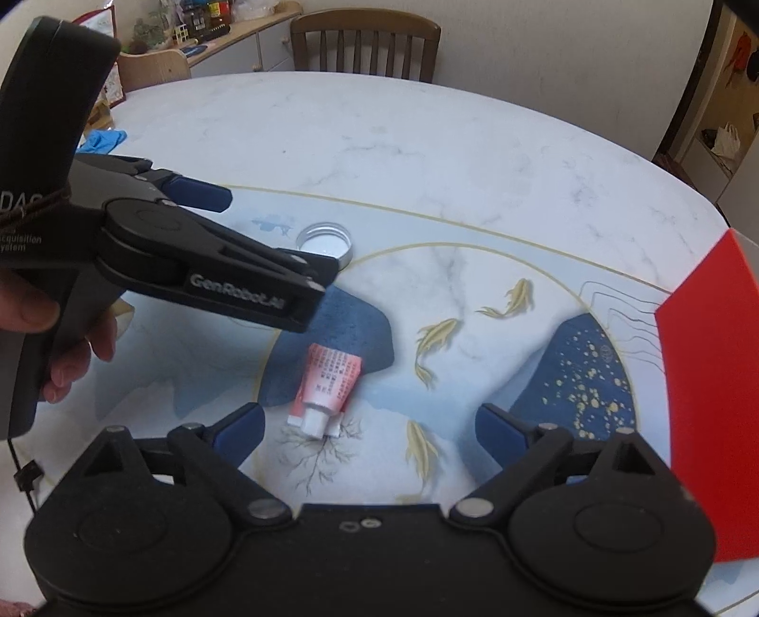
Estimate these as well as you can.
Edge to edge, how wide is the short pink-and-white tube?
2.5 cm

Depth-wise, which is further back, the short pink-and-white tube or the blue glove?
the blue glove

